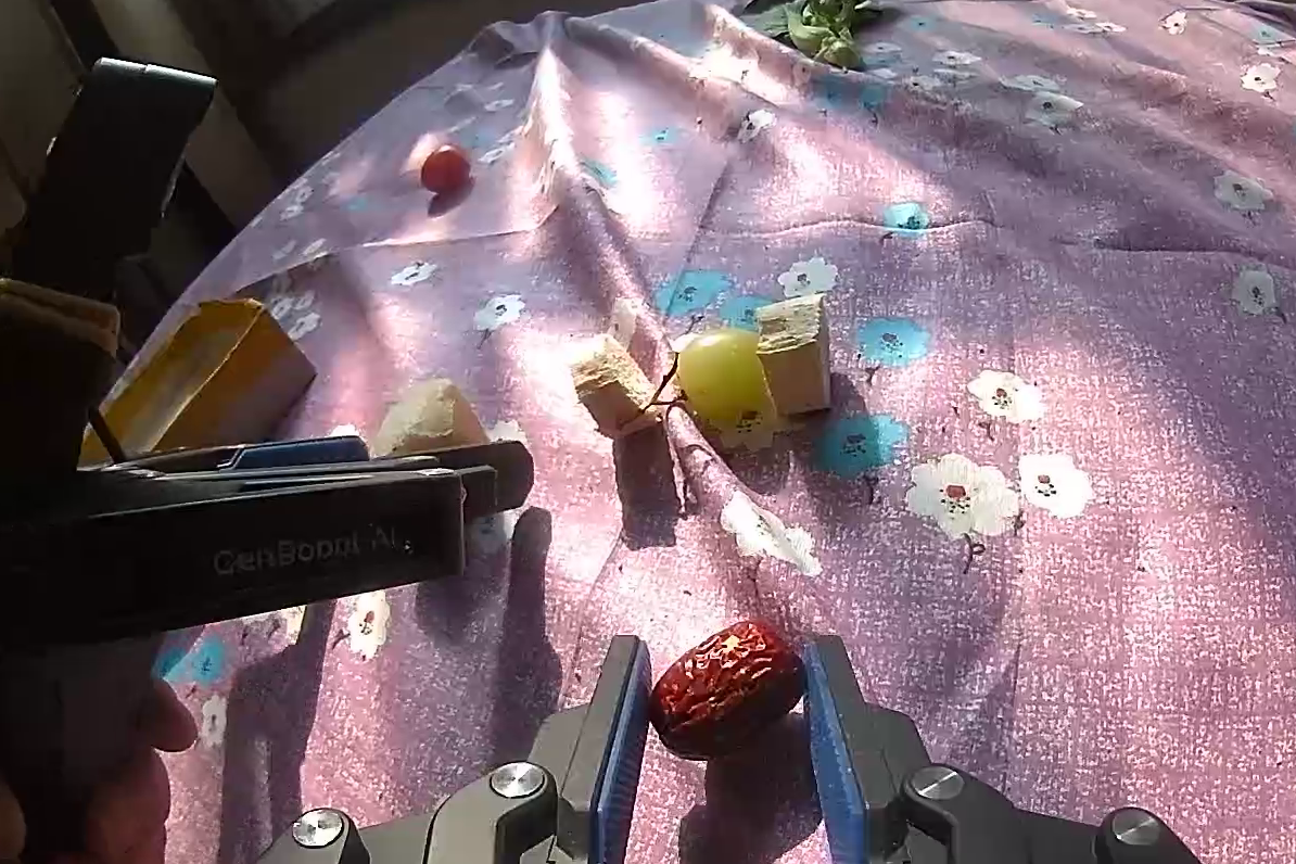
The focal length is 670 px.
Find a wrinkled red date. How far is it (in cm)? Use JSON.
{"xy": [724, 701], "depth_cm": 11.1}
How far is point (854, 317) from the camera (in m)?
0.20
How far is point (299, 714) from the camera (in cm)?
16.3
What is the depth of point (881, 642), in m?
0.14
